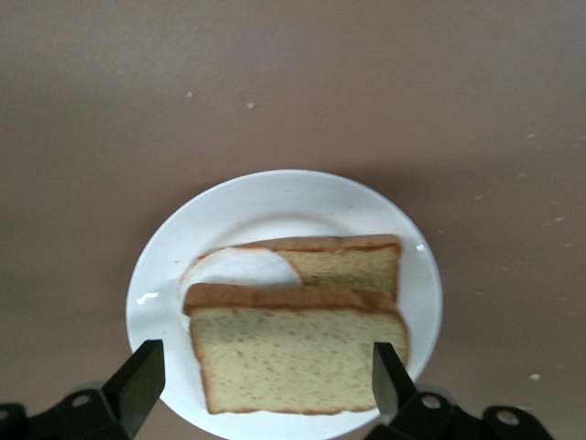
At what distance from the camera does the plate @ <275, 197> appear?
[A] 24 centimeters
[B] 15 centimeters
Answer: A
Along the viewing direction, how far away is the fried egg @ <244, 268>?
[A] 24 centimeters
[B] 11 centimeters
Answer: A
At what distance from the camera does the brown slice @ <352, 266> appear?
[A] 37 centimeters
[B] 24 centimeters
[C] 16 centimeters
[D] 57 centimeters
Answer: B
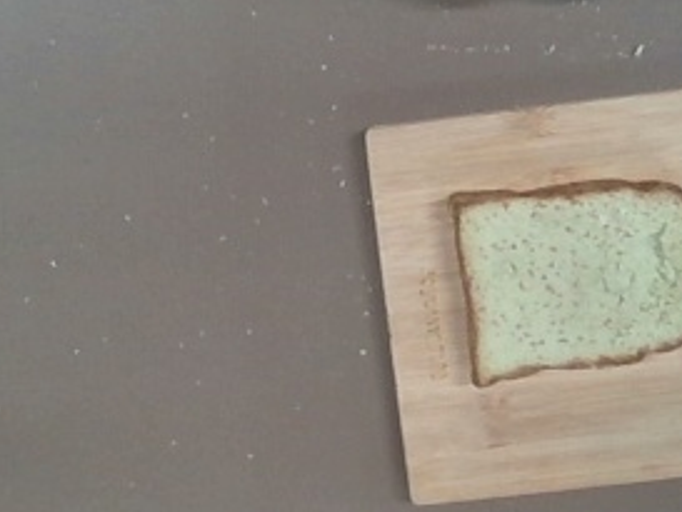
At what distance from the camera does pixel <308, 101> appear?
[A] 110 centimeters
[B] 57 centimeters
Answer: B
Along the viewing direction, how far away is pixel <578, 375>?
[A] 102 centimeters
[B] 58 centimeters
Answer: B
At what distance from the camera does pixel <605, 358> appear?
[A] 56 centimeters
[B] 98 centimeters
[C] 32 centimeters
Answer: A
